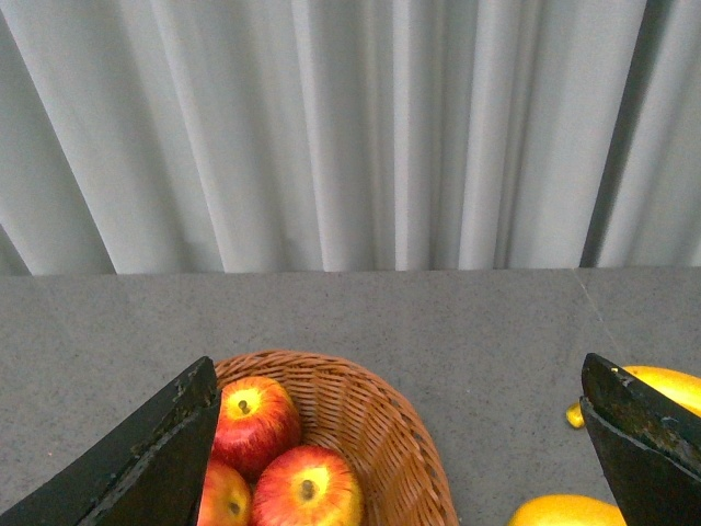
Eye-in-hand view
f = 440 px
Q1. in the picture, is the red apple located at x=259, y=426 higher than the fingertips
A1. No.

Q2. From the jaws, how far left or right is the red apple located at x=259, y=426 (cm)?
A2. Left 7.2 centimetres.

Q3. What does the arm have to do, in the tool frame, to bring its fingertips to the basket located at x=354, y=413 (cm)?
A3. Left 0.5 centimetres / down 20.3 centimetres / forward 16.6 centimetres.

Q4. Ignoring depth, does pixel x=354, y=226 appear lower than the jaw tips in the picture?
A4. No.

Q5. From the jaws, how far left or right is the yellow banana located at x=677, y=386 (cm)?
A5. Right 26.1 centimetres.

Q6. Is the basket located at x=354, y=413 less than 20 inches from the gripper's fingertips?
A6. Yes.

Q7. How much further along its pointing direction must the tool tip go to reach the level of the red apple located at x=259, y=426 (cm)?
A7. Around 13.0 centimetres.

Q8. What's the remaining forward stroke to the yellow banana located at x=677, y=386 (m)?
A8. Around 0.183 metres.

